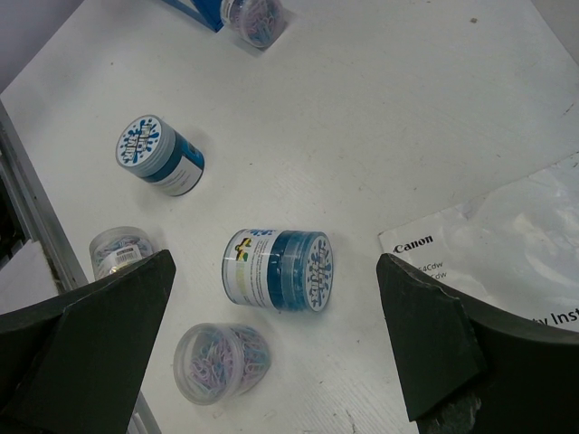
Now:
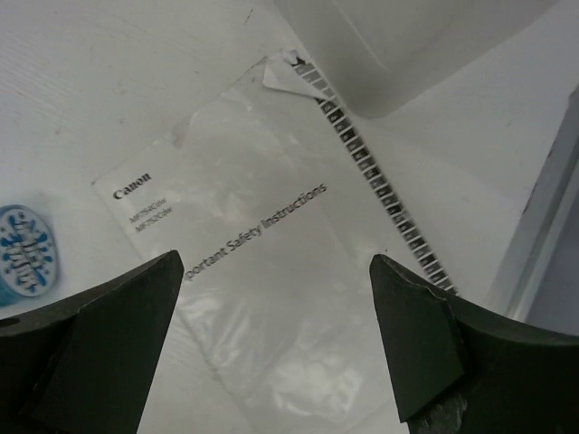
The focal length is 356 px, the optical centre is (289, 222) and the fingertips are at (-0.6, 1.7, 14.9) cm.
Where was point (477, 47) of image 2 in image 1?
out of view
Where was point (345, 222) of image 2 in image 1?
out of view
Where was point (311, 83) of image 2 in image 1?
out of view
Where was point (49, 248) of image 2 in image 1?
[329, 277]
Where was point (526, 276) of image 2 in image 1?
out of view
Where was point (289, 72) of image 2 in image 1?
out of view
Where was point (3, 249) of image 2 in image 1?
[311, 262]
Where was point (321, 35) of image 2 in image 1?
out of view
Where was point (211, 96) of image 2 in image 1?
[514, 176]
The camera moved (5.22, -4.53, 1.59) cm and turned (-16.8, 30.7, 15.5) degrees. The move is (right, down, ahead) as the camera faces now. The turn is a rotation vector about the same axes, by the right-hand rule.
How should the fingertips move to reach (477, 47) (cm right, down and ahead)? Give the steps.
Match in image 1: out of view, so can't triangulate
Depth by eye ≈ 28.8 cm
Right of the camera ≈ 15.4 cm
Down from the camera ≈ -14.4 cm
Offset = (right, down, depth) - fingertips = (15.4, -14.4, 28.8) - (-0.6, 1.7, 14.9) = (16.0, -16.1, 13.9) cm
Is that point where the fingertips would close? no
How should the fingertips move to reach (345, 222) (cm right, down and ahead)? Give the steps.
Match in image 1: out of view, so can't triangulate
Depth by eye ≈ 27.6 cm
Right of the camera = (x - centre x) * depth / focal length = (345 - 289) * 27.6 / 356 = 4.3 cm
Down from the camera = (y - centre y) * depth / focal length = (222 - 222) * 27.6 / 356 = 0.0 cm
Offset = (right, down, depth) - fingertips = (4.3, 0.0, 27.6) - (-0.6, 1.7, 14.9) = (4.9, -1.7, 12.7) cm
Is that point where the fingertips would close? no
